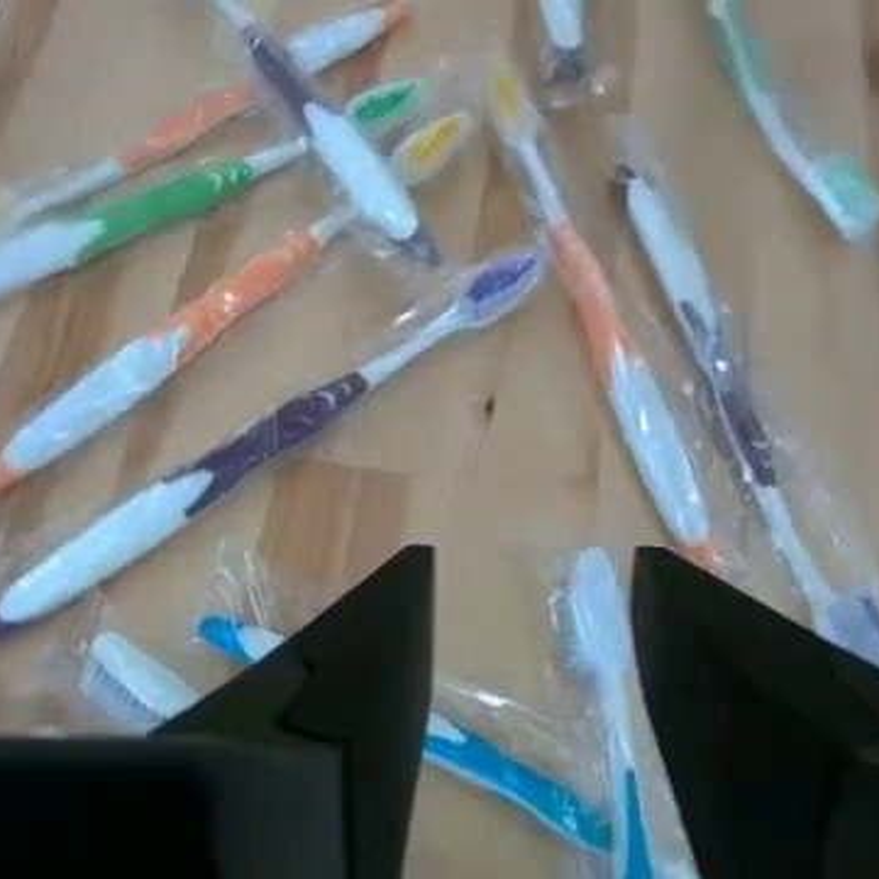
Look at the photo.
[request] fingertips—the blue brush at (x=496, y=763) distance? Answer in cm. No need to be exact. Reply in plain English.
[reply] The blue brush at (x=496, y=763) sits 10 cm from the gripper's fingertips.
